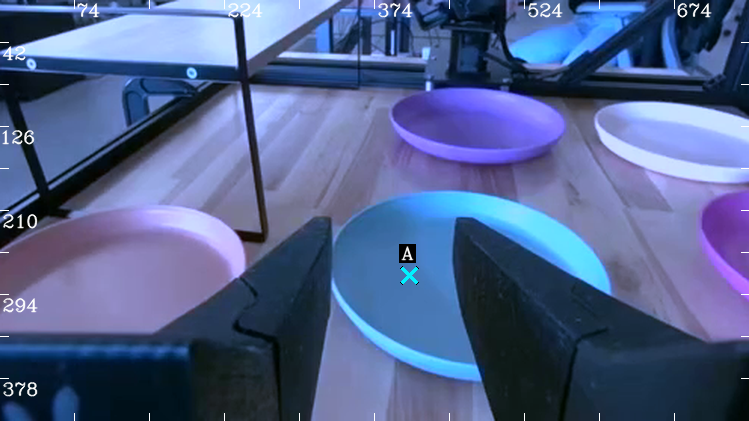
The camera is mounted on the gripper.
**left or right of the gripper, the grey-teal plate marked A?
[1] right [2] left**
1

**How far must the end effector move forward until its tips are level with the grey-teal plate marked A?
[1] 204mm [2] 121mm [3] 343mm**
1

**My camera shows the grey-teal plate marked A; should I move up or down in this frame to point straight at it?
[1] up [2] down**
2

